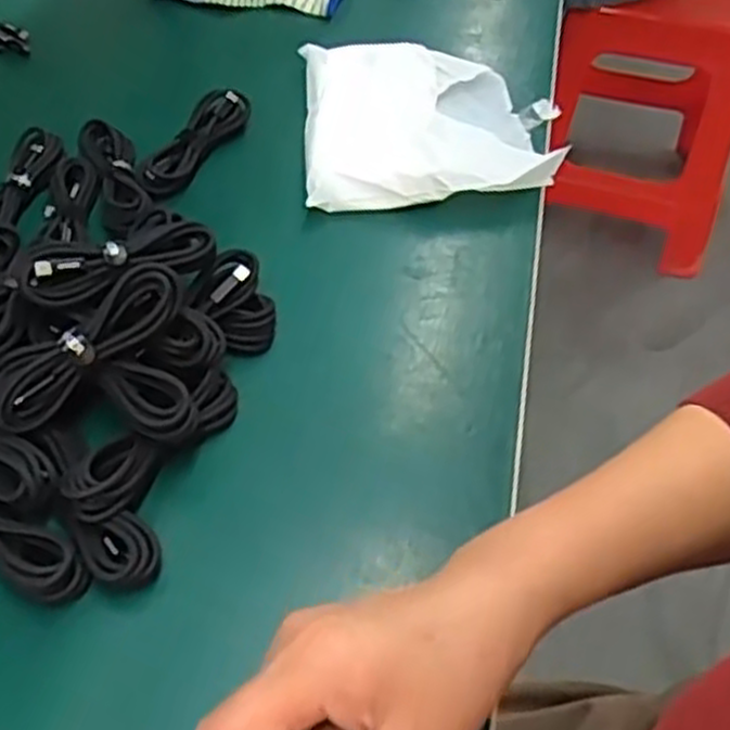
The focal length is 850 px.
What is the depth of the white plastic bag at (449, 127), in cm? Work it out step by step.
Edges: (304, 163), (569, 149)
Actual size ≈ 19.5 cm
Apparent size = √((569 − 304)² + (163 − 149)²) = 265 px
Distance = focal length × actual size ÷ apparent size = 850 × 19.5 ÷ 265 = 62.5 cm
